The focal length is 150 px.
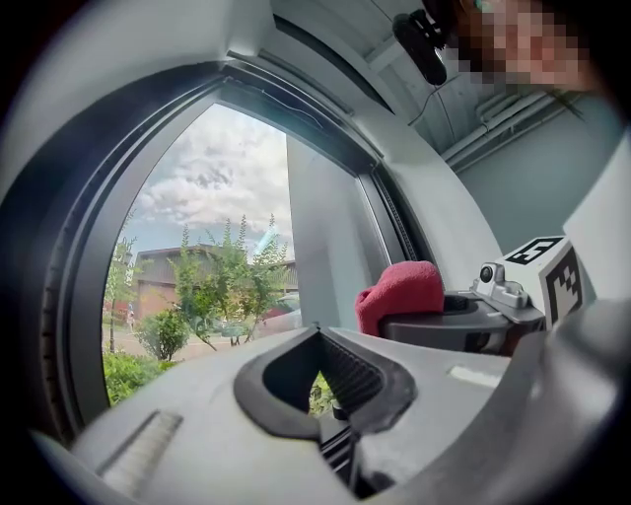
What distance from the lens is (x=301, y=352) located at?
0.08 m

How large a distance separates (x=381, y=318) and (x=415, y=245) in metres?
0.50

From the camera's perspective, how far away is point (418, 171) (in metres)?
0.52

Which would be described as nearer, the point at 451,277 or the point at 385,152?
the point at 451,277

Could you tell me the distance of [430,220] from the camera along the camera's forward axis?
0.48 m

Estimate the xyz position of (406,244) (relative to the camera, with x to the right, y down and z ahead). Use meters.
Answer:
(0.325, -0.034, 0.490)

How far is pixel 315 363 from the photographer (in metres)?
0.09

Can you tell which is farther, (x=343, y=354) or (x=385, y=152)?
(x=385, y=152)

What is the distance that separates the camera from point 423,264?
0.348ft

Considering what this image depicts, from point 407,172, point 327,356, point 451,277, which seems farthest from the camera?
point 407,172

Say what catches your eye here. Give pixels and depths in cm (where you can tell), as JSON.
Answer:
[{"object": "glass", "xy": [206, 255]}, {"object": "cloth", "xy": [399, 292], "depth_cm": 9.8}]

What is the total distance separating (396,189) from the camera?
575mm

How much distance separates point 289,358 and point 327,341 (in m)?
0.03

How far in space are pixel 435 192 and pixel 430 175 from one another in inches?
3.35

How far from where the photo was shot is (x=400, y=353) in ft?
0.20

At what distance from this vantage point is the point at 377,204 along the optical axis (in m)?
0.59

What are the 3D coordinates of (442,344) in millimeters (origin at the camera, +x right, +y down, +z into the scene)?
(85, 62, 73)

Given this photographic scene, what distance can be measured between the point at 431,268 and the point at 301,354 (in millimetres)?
112
